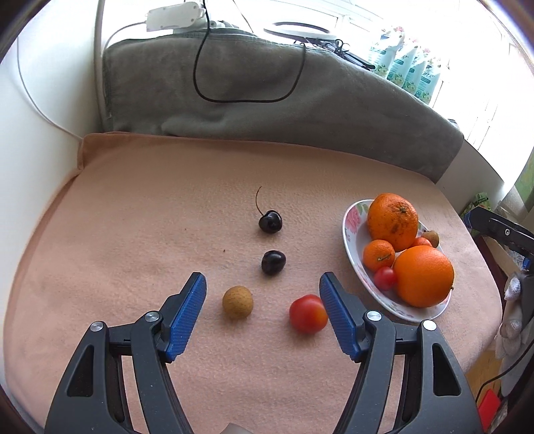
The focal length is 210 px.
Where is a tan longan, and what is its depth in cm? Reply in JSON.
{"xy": [238, 302], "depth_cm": 14.8}
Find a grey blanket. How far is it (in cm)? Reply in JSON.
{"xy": [253, 94], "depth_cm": 27.3}
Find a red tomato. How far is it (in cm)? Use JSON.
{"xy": [307, 314], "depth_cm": 14.4}
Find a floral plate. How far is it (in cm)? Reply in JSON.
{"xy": [350, 227], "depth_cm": 22.1}
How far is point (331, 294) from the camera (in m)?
0.097
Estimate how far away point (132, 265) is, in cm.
16.8
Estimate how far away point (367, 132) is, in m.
0.329
